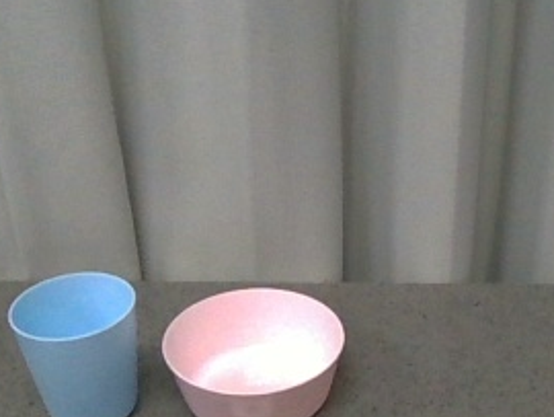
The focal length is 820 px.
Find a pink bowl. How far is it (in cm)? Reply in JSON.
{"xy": [251, 354], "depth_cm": 59.1}
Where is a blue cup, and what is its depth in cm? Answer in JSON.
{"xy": [91, 302], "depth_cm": 54.3}
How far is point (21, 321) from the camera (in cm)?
50.9
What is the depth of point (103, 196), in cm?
65.1
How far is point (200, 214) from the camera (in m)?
0.67
